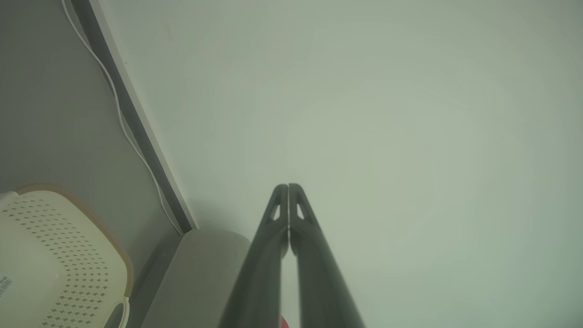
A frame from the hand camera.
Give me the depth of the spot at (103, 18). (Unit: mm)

513 millimetres

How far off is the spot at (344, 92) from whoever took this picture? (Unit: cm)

59.2 centimetres

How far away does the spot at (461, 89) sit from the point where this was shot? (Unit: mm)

567 millimetres

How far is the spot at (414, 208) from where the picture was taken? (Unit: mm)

801 millimetres

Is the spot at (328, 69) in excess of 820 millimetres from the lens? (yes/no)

no

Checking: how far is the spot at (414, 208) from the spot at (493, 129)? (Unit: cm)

34.3 centimetres

